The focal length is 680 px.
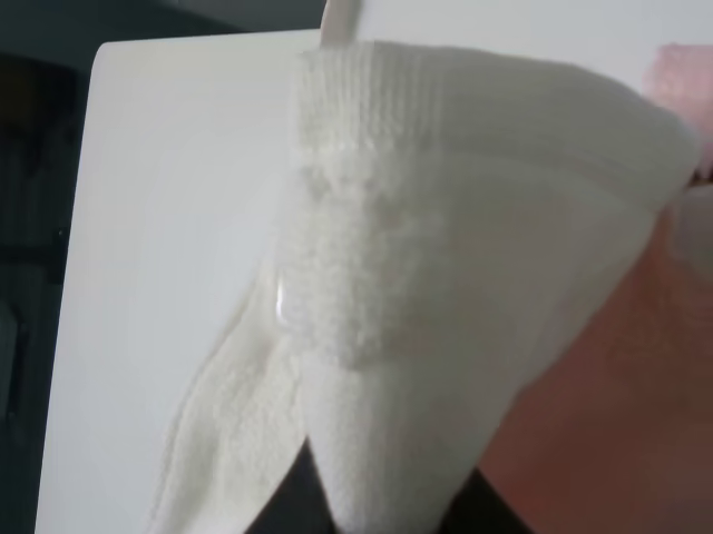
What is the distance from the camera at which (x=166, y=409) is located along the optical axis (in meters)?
0.451

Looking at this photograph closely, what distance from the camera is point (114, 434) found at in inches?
20.42

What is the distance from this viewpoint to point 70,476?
59.8 cm

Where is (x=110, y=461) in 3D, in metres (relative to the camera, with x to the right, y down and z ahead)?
(-0.190, 0.147, 0.525)

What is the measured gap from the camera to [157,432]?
1.514ft

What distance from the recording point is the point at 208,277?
0.406m

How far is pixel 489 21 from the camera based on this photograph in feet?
0.828

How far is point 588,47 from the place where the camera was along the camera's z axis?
0.725 ft

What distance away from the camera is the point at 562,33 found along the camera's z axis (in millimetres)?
229

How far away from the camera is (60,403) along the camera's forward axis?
61.6 cm
